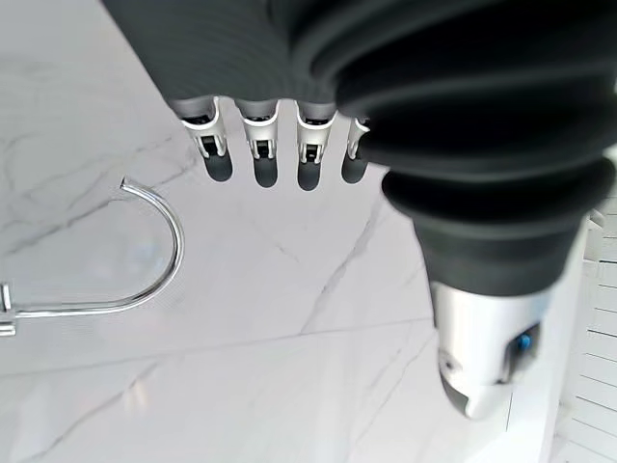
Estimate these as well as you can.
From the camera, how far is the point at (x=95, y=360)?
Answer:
560 millimetres.
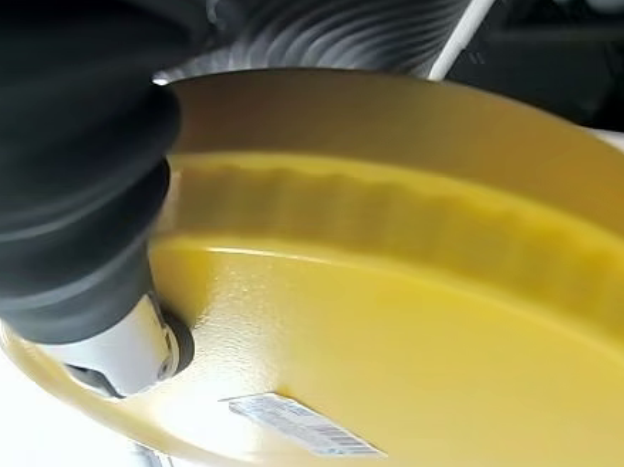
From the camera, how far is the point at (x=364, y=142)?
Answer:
80 millimetres.
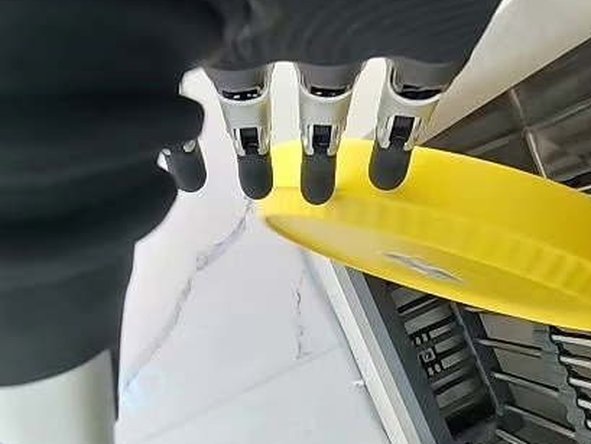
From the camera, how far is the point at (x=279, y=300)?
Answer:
525 millimetres.
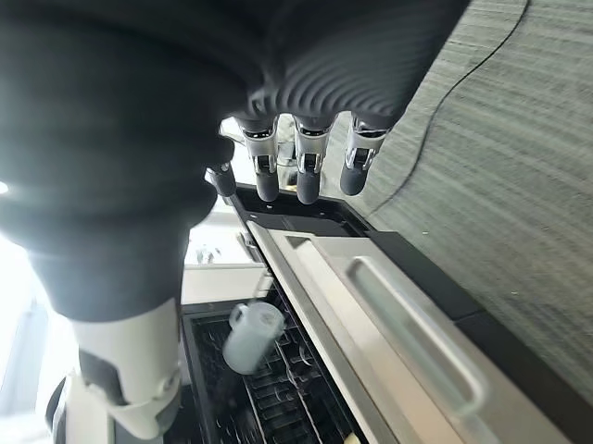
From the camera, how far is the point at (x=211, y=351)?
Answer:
442 millimetres.
